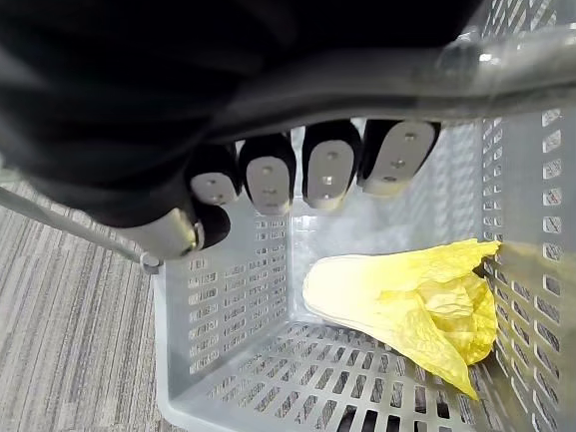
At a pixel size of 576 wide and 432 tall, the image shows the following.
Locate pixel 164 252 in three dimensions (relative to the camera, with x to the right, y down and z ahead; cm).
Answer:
(-4.2, 1.2, 9.9)

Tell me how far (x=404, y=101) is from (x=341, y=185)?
3.6 cm

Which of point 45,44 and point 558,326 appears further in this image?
point 558,326

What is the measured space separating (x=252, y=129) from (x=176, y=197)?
0.027 meters

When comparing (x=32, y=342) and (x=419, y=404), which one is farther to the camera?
(x=32, y=342)

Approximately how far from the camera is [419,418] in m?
0.204

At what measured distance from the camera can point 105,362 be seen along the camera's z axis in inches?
29.16

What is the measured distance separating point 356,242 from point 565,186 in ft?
0.760

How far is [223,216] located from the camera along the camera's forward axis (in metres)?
0.116

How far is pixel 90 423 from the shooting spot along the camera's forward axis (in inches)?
26.82

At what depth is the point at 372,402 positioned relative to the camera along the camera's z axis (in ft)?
0.726

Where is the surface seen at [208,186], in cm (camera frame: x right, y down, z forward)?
(-2.4, -0.9, 8.9)

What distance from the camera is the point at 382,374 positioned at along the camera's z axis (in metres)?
0.251

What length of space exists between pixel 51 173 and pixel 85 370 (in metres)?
0.928

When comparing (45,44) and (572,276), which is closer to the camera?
(45,44)

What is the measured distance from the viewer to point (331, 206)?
105 millimetres

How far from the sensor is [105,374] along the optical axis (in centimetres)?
72.7

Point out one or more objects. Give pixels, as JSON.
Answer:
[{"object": "pale yellow leafy cabbage", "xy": [407, 303]}]
